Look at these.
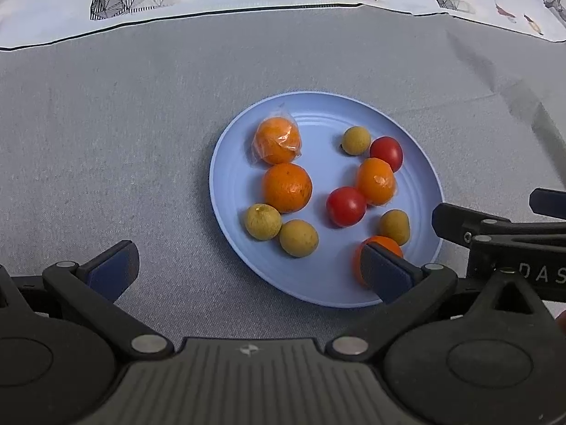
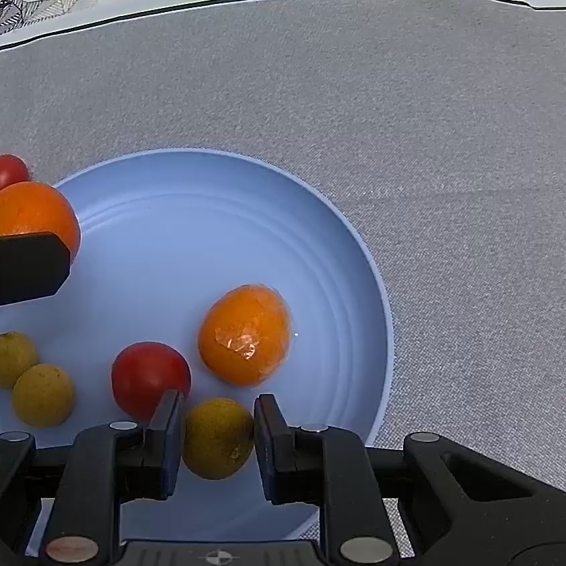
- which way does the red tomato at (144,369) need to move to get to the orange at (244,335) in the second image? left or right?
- Right.
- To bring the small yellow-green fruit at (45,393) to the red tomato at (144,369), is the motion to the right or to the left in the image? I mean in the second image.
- Right.
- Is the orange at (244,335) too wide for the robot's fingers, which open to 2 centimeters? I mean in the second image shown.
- Yes.
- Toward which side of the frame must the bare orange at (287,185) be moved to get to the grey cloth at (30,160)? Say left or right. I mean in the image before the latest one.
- Left.
